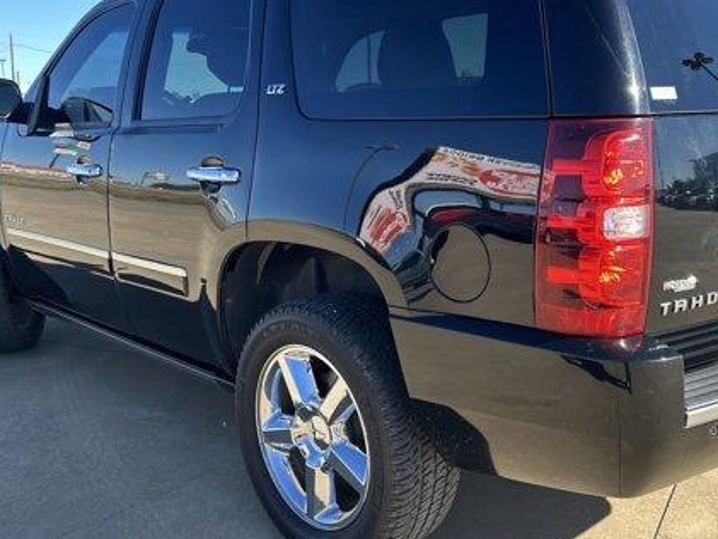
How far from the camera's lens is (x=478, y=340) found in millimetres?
2066

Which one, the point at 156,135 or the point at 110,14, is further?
the point at 110,14

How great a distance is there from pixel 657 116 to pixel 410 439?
1082 millimetres

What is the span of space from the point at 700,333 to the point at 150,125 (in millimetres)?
2201

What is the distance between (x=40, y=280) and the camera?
4.33 meters

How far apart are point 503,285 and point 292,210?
80 cm

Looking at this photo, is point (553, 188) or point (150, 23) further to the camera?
point (150, 23)

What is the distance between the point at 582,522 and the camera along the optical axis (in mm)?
2861

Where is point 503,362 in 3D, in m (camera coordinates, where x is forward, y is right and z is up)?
(2.03, 0.35, -0.22)

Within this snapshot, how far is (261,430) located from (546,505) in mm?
1043

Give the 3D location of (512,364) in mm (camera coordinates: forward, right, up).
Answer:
(2017, 368, -227)

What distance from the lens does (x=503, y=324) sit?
6.68 feet

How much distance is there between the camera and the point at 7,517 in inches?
121

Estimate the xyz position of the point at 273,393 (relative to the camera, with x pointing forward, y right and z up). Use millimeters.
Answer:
(2815, -275, -404)

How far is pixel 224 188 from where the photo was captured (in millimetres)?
2862

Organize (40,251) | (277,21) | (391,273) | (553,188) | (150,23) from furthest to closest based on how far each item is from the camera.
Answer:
(40,251) → (150,23) → (277,21) → (391,273) → (553,188)

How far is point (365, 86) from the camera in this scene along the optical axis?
2469mm

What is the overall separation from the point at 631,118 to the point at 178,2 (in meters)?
2.12

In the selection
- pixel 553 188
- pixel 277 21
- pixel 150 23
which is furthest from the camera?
pixel 150 23

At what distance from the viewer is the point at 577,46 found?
1.94 meters

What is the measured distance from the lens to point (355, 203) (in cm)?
235

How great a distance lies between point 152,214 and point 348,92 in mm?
1102

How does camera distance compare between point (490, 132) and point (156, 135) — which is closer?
point (490, 132)
